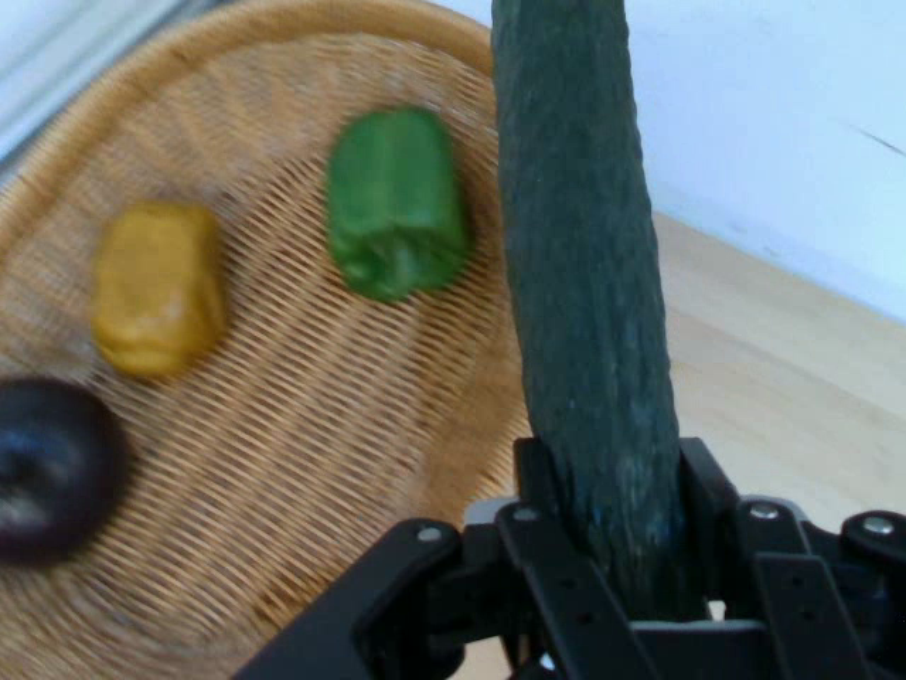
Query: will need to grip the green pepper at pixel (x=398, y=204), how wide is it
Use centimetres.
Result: Approximately 6.1 cm.
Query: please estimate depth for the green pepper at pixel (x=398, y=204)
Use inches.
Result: The camera is 14.7 in from the green pepper at pixel (x=398, y=204).
